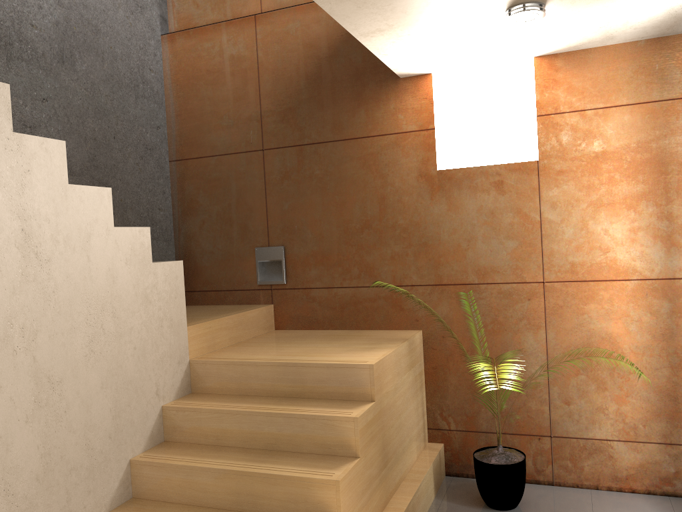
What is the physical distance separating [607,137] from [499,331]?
1.27 m

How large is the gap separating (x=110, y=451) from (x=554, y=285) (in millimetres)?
2521

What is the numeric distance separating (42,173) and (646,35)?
10.0ft

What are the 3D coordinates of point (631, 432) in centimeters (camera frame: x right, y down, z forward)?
(164, 100, 334)

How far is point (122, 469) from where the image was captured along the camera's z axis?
8.85ft

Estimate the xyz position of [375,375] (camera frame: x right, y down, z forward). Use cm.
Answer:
(16, 57, 284)

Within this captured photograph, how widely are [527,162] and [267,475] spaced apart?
7.44 feet

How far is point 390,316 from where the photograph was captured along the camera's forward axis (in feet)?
12.5

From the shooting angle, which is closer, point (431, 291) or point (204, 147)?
point (431, 291)

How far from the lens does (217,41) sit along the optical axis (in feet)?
13.8

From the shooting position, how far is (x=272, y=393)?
3025 millimetres

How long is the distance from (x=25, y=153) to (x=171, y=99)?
220 centimetres

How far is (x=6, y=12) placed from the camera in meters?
3.16

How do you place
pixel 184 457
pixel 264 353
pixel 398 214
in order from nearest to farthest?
pixel 184 457, pixel 264 353, pixel 398 214

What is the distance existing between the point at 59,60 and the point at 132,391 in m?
2.03

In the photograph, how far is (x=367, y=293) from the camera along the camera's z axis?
3875mm

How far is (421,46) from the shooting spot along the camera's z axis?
3131 millimetres

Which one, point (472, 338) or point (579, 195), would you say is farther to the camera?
point (472, 338)

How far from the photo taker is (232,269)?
13.9 ft

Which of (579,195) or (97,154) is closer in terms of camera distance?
(579,195)

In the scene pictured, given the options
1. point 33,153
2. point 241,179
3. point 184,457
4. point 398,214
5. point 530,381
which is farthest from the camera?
point 241,179

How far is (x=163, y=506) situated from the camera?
104 inches

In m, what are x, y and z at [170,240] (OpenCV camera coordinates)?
(-1.26, -0.12, 4.37)
